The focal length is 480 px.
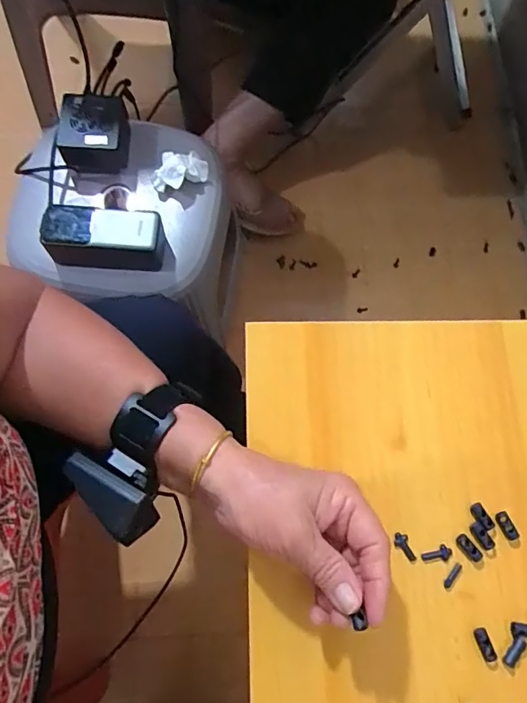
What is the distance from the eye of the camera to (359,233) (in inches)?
35.36

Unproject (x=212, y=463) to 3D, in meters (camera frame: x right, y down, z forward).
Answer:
(-0.031, 0.068, 0.291)

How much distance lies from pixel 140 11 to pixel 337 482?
70.0 centimetres

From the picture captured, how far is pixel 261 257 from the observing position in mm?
918

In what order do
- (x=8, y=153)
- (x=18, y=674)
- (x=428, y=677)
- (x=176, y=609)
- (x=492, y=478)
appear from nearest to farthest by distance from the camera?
(x=18, y=674)
(x=428, y=677)
(x=492, y=478)
(x=176, y=609)
(x=8, y=153)

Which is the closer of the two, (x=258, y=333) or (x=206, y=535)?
(x=258, y=333)

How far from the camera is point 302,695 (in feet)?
0.98

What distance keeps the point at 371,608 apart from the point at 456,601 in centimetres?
9.2

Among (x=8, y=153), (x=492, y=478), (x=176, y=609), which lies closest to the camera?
(x=492, y=478)

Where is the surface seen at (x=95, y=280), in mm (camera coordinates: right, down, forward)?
(-202, -85, 581)

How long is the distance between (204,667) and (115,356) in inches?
24.37

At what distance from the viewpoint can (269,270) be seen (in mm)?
937

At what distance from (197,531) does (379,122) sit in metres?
0.88

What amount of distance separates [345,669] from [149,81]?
1.24 metres

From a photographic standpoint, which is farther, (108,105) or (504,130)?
(504,130)

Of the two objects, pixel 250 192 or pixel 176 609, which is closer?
pixel 176 609

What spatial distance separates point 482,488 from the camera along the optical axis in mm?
335

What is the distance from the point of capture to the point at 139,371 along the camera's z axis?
1.075 feet

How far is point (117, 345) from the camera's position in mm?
335

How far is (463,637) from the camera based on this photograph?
0.31 meters

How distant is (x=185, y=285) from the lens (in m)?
0.59

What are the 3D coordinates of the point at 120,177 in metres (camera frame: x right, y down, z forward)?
(-0.175, -0.214, 0.593)

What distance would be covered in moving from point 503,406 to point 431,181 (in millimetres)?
658
